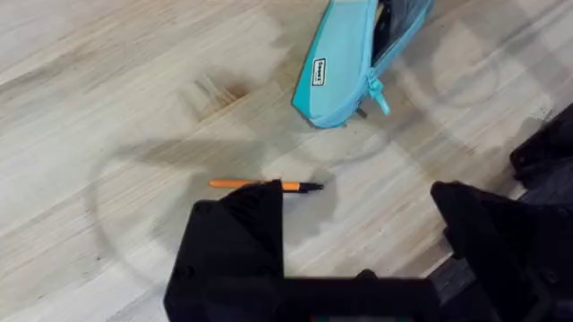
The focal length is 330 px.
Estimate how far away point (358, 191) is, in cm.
45.5
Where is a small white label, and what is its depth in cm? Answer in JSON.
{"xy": [319, 63], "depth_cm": 39.5}
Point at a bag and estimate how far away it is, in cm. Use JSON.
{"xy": [356, 47], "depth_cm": 35.8}
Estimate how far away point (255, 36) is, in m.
0.419
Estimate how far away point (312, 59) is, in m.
0.403
